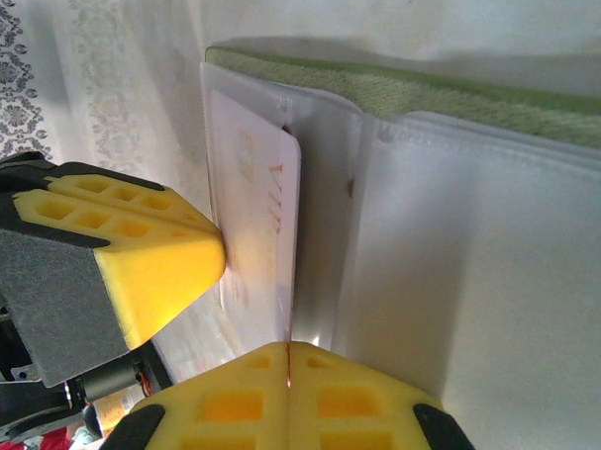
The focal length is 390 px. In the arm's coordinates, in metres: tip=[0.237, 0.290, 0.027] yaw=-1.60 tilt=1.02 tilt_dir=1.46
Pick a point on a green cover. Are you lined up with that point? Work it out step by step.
Green cover: pixel (384, 91)
Where the gripper would land if it went straight down: (334, 342)
Offset right in the picture ~ 0.009 m
Offset up in the picture ~ 0.062 m
Picture right, in the arm's axes = (cos(yaw), sin(yaw)) = (cos(-1.60), sin(-1.60)) = (-0.029, -1.000)
Picture up, in the arm's axes = (-sin(yaw), cos(yaw)) = (1.000, -0.029)
Move = offset right * picture right + offset up * picture up = 0.009 * (-0.029, -1.000) + 0.062 * (1.000, -0.029) = (0.062, -0.011) m
New position = tip + move = (0.237, 0.290) + (0.062, -0.011) = (0.299, 0.279) m
Length of the move = sqrt(0.062**2 + (-0.011)**2) = 0.063 m
Lined up (within 0.02 m)? 0.063 >= 0.02, so no
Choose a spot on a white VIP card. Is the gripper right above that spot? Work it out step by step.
White VIP card: pixel (254, 155)
Where the gripper would land if it went straight down: (334, 342)
Offset right in the picture ~ -0.024 m
Offset up in the picture ~ 0.045 m
Picture right, in the arm's axes = (cos(yaw), sin(yaw)) = (cos(-1.60), sin(-1.60)) = (-0.029, -1.000)
Picture up, in the arm's axes = (-sin(yaw), cos(yaw)) = (1.000, -0.029)
Move = offset right * picture right + offset up * picture up = -0.024 * (-0.029, -1.000) + 0.045 * (1.000, -0.029) = (0.046, 0.023) m
New position = tip + move = (0.237, 0.290) + (0.046, 0.023) = (0.283, 0.313) m
Length of the move = sqrt(0.046**2 + 0.023**2) = 0.051 m
Lined up (within 0.02 m)? 0.051 >= 0.02, so no
